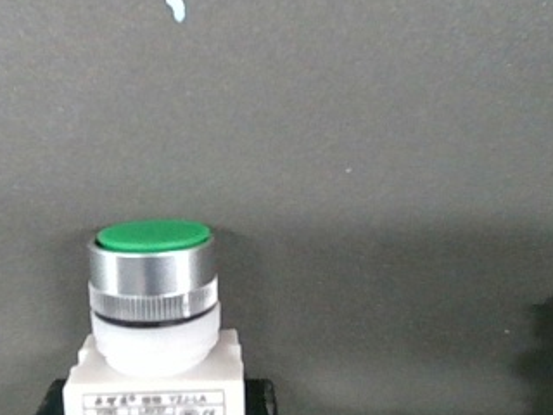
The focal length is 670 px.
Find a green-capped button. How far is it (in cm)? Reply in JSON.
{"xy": [156, 234], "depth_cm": 14.5}
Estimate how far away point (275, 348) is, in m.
0.164
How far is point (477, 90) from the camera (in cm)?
15.4
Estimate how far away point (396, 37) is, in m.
0.151
